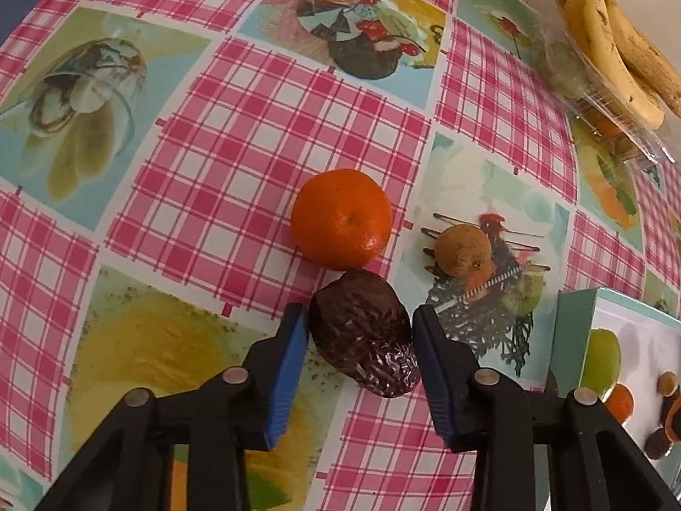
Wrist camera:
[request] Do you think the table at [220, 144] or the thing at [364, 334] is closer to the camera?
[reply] thing at [364, 334]
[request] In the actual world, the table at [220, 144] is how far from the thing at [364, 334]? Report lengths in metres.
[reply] 0.101
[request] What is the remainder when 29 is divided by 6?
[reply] The remainder is 5
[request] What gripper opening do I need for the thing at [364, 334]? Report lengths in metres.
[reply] 0.033
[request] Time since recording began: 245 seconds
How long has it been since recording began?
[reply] It has been 245 seconds since recording began.
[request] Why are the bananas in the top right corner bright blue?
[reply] The bananas in the top right corner are yellow, not blue.
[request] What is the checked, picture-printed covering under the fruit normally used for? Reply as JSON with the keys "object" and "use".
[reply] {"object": "tablecloth", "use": "covering and protecting a table"}
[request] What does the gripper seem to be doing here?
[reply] It seems to be picking up or putting down a dark, wrinkled object on the table.
